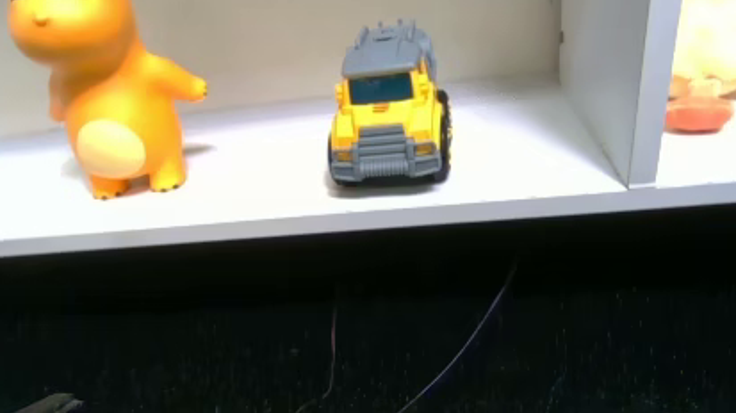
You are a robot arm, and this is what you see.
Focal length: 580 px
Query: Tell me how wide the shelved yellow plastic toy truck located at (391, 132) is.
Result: 5.7 cm
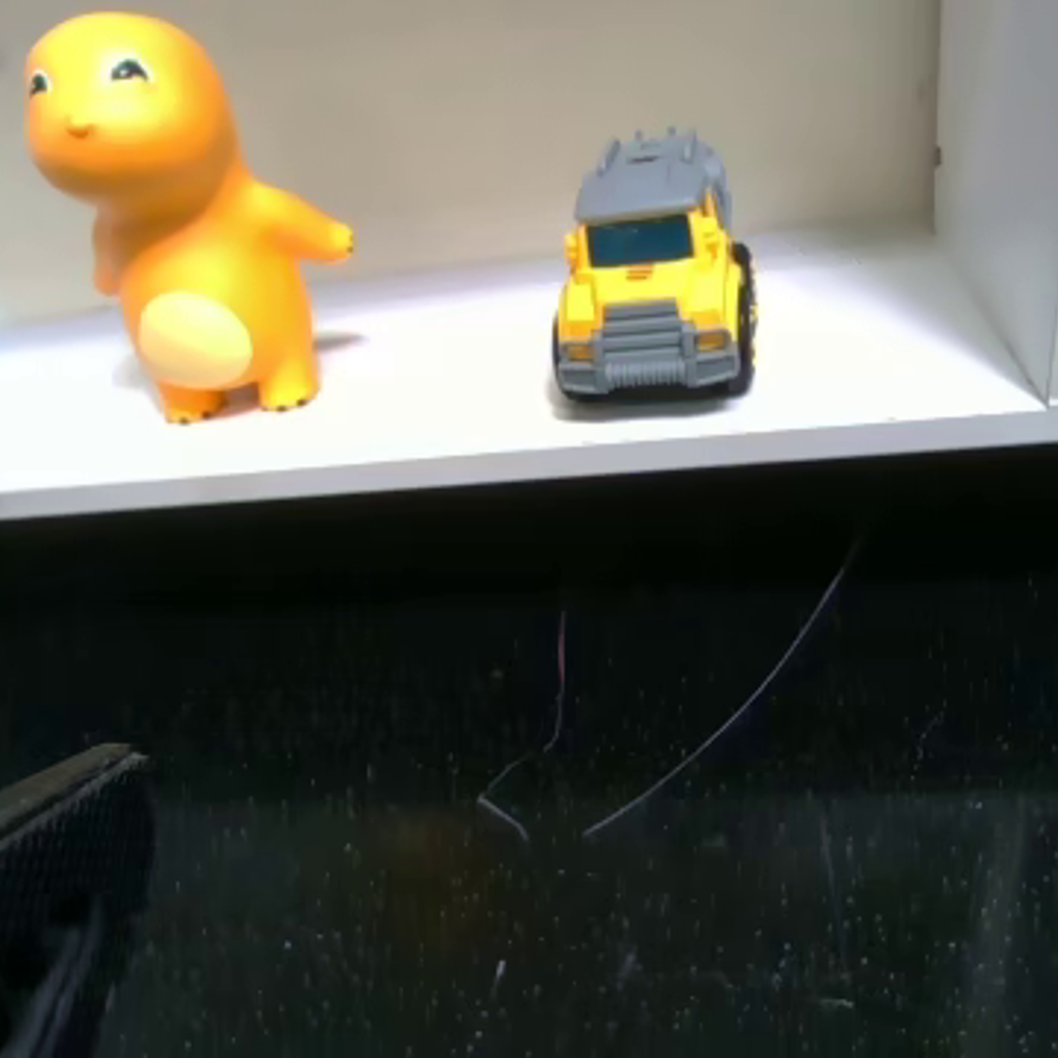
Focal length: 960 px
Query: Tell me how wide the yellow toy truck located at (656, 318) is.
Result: 5.8 cm
